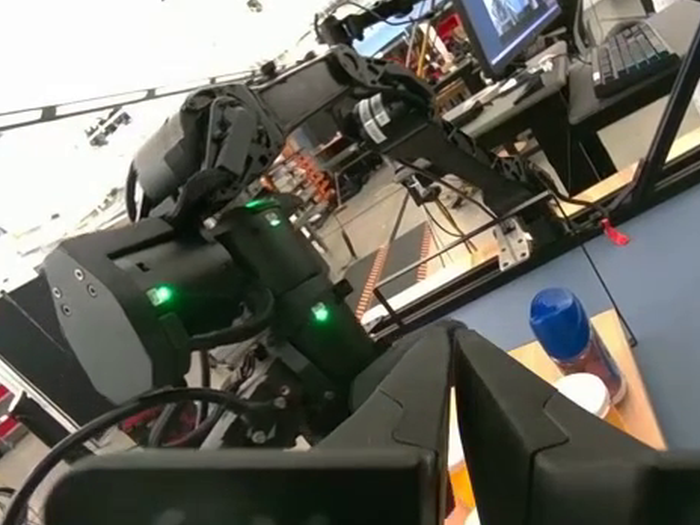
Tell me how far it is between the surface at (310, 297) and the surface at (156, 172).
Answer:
~0.117 meters
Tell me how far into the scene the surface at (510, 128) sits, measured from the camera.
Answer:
~1.056 meters
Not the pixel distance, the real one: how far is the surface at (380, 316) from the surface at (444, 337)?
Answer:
~0.783 meters
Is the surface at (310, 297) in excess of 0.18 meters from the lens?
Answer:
Yes
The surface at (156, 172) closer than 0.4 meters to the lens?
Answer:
Yes
